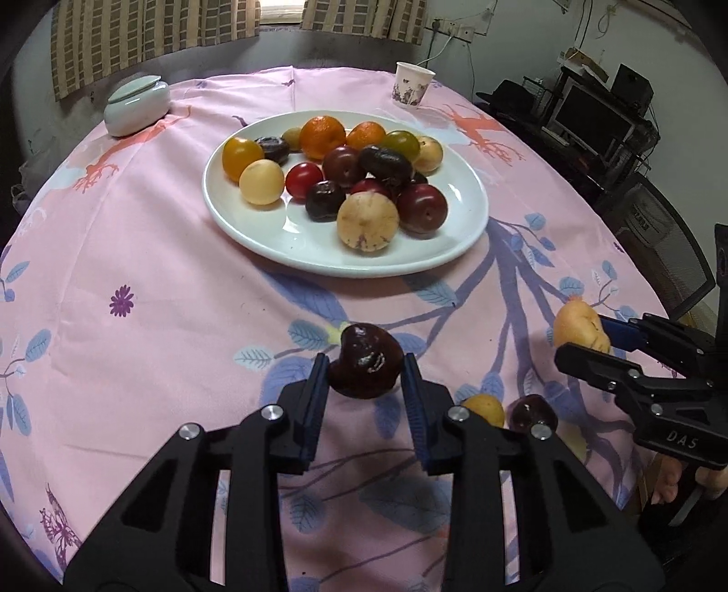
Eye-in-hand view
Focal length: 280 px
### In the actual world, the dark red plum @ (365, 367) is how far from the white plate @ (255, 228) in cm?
13.9 cm

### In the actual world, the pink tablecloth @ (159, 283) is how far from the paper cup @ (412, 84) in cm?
48.0 cm

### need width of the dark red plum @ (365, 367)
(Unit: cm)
2.7 cm

